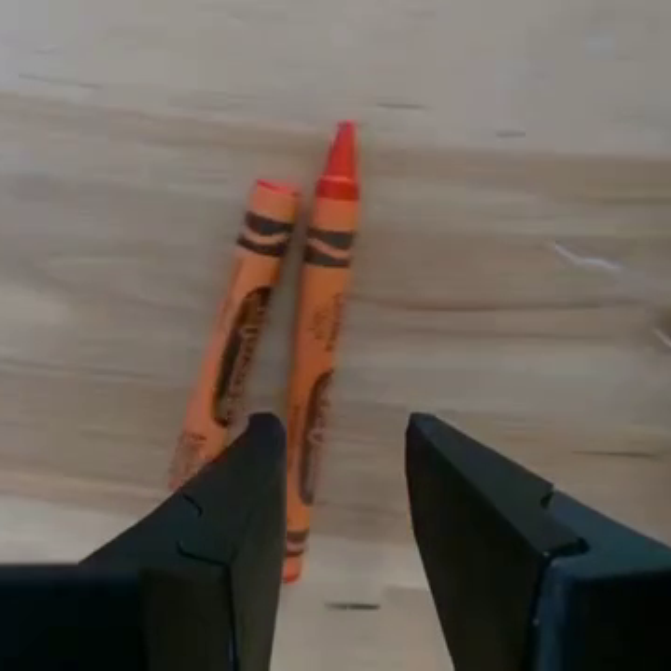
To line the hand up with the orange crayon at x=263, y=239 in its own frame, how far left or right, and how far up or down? left: 1.7 centimetres, up: 3.4 centimetres
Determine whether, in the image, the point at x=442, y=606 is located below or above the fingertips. below
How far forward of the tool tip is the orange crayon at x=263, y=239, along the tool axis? 1.3 centimetres
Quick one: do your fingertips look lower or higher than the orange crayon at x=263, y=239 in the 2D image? lower
